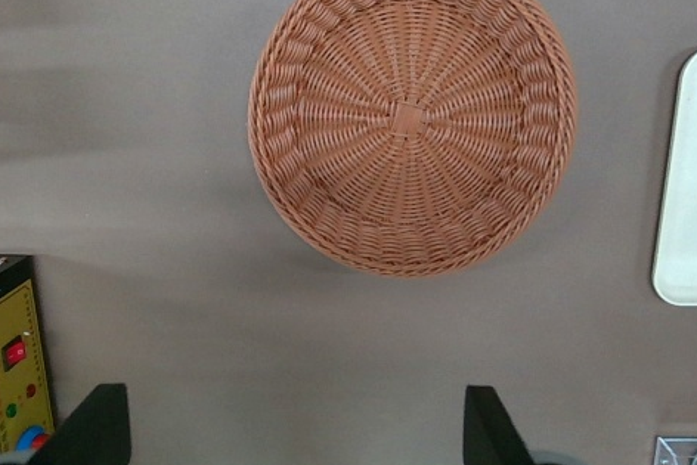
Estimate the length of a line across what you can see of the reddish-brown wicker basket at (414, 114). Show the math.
Actual size ≈ 28.6 cm
Opposite edges: (250, 112), (575, 112)
Apparent size = 575 − 250 = 325 px
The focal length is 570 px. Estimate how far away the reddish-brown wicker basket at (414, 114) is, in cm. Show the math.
Depth = focal length × actual size / apparent size = 570 × 28.6 / 325 = 50.2 cm
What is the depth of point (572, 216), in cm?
58.5
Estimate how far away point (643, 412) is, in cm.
64.1
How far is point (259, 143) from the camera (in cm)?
52.2
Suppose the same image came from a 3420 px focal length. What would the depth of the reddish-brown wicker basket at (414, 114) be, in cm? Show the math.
Depth = focal length × actual size / apparent size = 3420 × 28.6 / 325 = 301.0 cm
